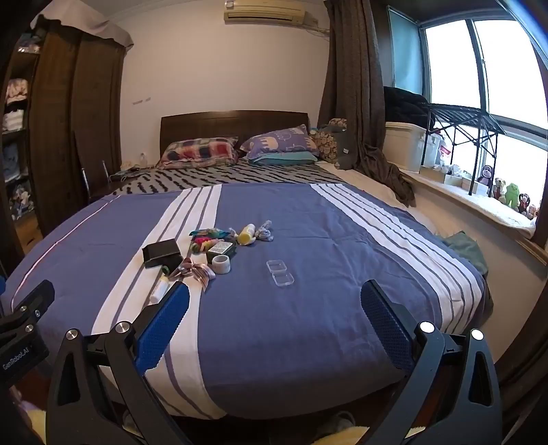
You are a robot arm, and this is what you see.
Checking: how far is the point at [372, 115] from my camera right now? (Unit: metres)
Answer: 1.251m
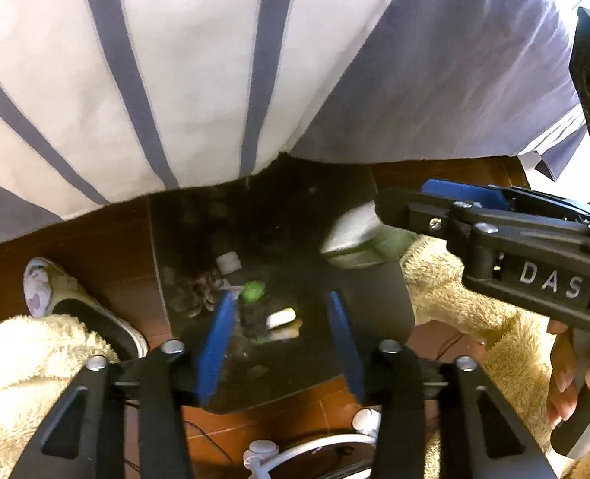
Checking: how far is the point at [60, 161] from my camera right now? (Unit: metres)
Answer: 0.089m
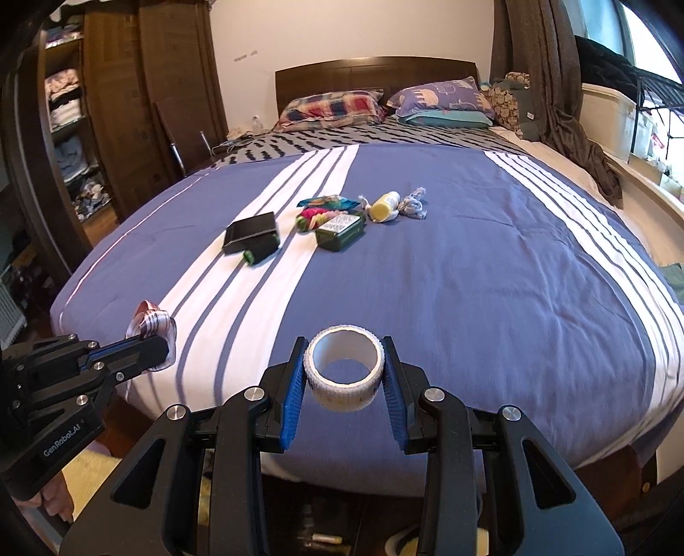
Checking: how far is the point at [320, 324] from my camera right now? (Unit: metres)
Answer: 0.244m
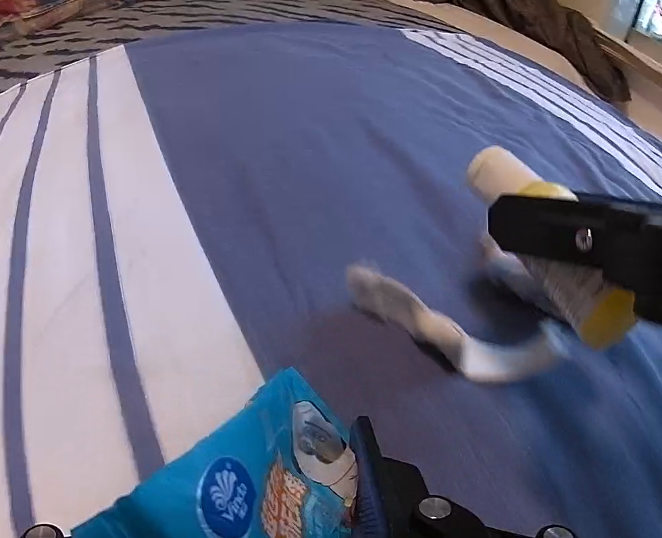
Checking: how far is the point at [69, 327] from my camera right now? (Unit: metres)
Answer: 0.154m
